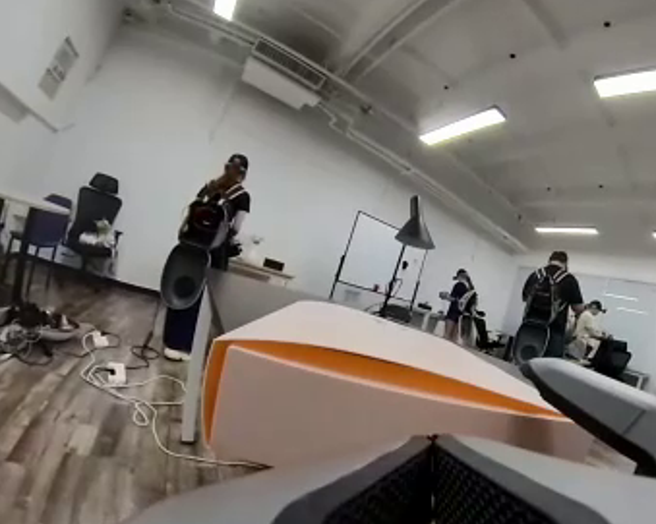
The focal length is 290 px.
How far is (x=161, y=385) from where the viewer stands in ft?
5.412

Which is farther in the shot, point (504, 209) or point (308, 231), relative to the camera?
point (504, 209)

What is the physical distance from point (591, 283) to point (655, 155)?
287.8cm

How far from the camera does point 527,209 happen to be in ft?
17.411

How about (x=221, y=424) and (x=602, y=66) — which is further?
(x=602, y=66)

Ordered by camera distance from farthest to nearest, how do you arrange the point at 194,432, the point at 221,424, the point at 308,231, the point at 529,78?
the point at 308,231
the point at 529,78
the point at 194,432
the point at 221,424

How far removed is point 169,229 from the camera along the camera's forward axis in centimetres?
366.6

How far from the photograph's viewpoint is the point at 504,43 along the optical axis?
229.6 cm

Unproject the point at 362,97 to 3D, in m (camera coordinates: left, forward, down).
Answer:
(-0.315, 3.301, -1.952)

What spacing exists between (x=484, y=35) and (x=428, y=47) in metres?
0.676

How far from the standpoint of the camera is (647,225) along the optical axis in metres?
3.391

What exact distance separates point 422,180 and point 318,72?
2.239 m

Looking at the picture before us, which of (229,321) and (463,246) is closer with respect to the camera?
(229,321)

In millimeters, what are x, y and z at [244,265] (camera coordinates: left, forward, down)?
(846, 3109, 34)

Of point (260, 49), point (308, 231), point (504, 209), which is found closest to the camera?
point (260, 49)

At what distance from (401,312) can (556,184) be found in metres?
4.348

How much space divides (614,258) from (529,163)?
2.646 meters

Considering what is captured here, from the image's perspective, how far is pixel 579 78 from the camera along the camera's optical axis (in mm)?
2101

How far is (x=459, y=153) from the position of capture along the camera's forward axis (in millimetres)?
4747

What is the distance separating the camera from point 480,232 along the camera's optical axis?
18.298 feet

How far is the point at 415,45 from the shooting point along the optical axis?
2896mm

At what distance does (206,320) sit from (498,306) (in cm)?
647.8

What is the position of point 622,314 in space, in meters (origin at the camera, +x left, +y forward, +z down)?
(-5.078, 3.403, 0.877)
